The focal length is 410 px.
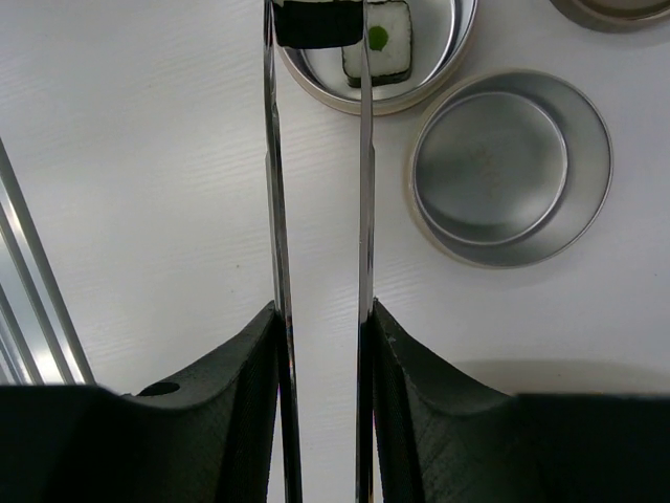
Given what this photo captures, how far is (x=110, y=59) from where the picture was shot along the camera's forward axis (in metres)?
0.289

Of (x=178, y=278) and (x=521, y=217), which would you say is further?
(x=178, y=278)

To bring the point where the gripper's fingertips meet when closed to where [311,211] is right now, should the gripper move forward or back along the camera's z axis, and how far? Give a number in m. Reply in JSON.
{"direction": "forward", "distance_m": 0.148}

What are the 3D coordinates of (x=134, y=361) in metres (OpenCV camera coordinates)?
(-0.169, 0.089, 0.344)

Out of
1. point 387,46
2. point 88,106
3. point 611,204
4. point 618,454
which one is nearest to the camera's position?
point 618,454

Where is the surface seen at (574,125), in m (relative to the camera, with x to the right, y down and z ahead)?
(0.141, -0.076, 0.240)

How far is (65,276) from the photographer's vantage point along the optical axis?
1.093 feet

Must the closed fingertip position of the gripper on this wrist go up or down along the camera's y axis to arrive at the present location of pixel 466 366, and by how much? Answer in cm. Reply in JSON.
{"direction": "down", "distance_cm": 6.4}

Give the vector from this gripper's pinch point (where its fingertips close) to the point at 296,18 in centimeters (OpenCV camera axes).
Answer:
(-1.2, -11.9, 2.1)

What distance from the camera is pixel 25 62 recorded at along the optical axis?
0.297 meters

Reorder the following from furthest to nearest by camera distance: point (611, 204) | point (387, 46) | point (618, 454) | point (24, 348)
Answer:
1. point (24, 348)
2. point (611, 204)
3. point (387, 46)
4. point (618, 454)

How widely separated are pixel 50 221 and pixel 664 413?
0.388m

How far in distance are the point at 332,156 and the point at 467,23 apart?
0.116 m

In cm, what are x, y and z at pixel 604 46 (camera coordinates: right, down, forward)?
(16.8, -13.0, 25.3)

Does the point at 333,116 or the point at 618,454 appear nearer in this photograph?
the point at 618,454

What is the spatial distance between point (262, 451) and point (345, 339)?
21.9 cm

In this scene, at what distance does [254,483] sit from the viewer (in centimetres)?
9.1

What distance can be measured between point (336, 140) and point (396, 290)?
0.380 ft

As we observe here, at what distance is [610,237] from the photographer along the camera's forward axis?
0.278 m

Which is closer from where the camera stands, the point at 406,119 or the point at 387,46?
the point at 387,46

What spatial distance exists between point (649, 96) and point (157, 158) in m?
0.334

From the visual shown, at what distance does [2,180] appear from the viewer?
319 millimetres

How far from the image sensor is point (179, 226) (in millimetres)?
312

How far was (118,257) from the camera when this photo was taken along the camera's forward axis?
0.323 meters

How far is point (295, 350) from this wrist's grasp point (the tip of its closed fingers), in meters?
0.185

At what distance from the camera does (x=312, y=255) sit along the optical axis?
304 millimetres

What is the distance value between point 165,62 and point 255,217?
124 millimetres
